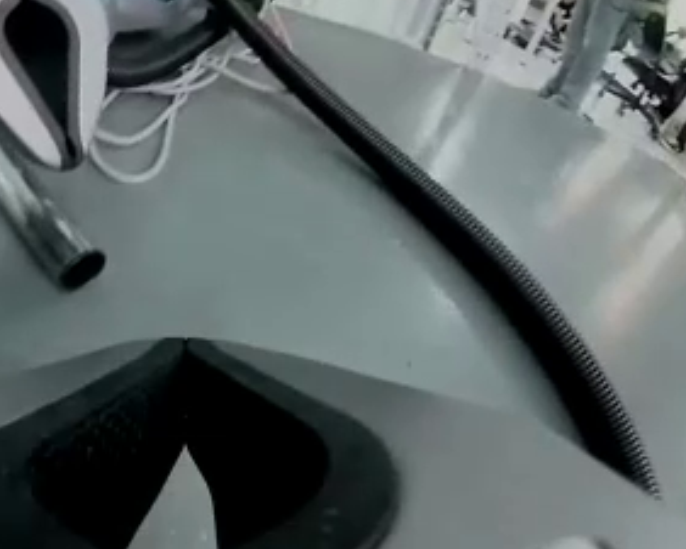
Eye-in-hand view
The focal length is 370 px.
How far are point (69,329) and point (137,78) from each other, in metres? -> Roughly 0.287 metres.
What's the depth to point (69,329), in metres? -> I'd say 0.197 metres.
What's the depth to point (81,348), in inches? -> About 7.7 inches from the camera.
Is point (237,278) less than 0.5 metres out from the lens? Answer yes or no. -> yes
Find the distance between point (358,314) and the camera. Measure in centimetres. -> Point (358,314) sits about 30.3 centimetres away.
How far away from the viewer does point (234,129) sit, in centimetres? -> Its depth is about 37.5 centimetres.
